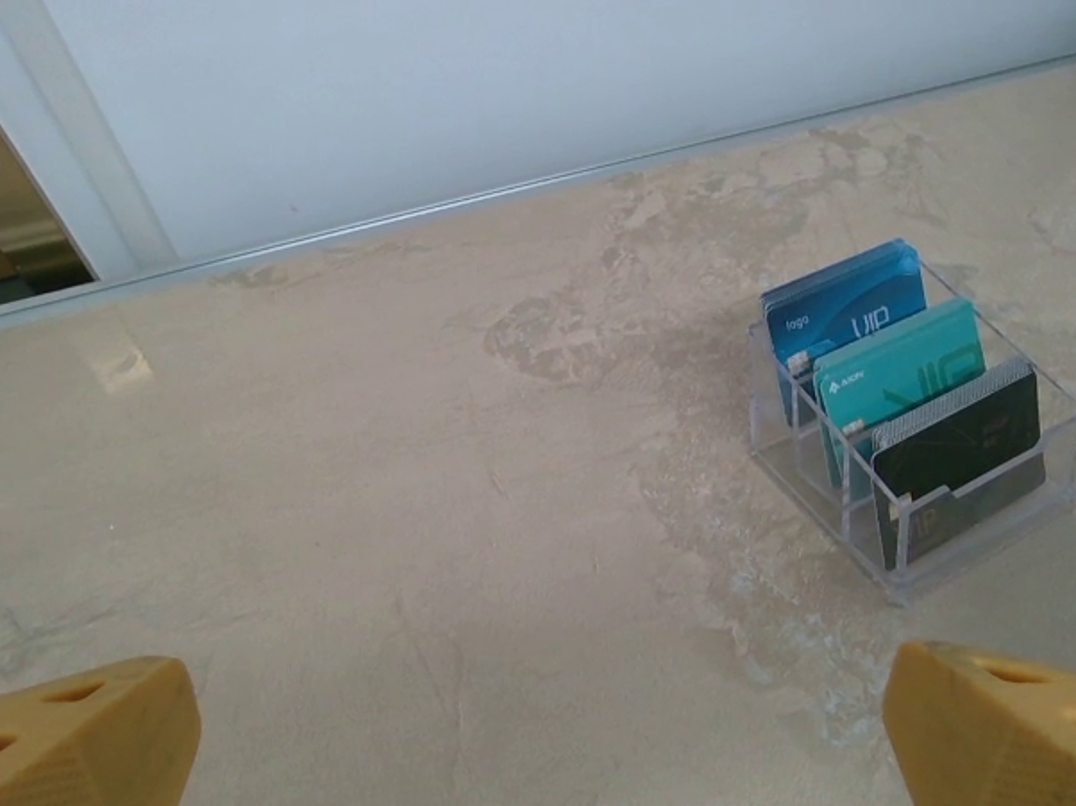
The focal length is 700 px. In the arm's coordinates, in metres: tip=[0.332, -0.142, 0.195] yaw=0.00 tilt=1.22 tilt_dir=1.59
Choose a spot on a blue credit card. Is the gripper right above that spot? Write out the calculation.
Blue credit card: pixel (858, 295)
Going straight down, the gripper lands: below the picture
Offset right in the picture ≈ 0.141 m
Offset up in the picture ≈ 0.218 m
Picture right, in the arm's axes = (cos(yaw), sin(yaw)) = (cos(0.00), sin(0.00)) = (1.000, 0.000)
Picture up, in the arm's axes = (-sin(yaw), cos(yaw)) = (0.000, 1.000)
Move = offset right × picture right + offset up × picture up = 0.141 × (1.000, 0.000) + 0.218 × (0.000, 1.000) = (0.141, 0.218) m
New position = tip + move = (0.332, -0.142) + (0.141, 0.218) = (0.473, 0.076) m
Length of the move = √(0.141² + 0.218²) = 0.260 m
Lined up (within 0.02 m)? 0.260 ≥ 0.02, so no
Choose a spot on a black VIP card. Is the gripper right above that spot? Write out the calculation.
Black VIP card: pixel (982, 424)
Going straight down, the gripper lands: below the picture
Offset right in the picture ≈ 0.180 m
Offset up in the picture ≈ 0.159 m
Picture right, in the arm's axes = (cos(yaw), sin(yaw)) = (cos(0.00), sin(0.00)) = (1.000, 0.000)
Picture up, in the arm's axes = (-sin(yaw), cos(yaw)) = (0.000, 1.000)
Move = offset right × picture right + offset up × picture up = 0.180 × (1.000, 0.000) + 0.159 × (0.000, 1.000) = (0.180, 0.159) m
New position = tip + move = (0.332, -0.142) + (0.180, 0.159) = (0.512, 0.017) m
Length of the move = √(0.180² + 0.159²) = 0.240 m
Lined up (within 0.02 m)? 0.240 ≥ 0.02, so no
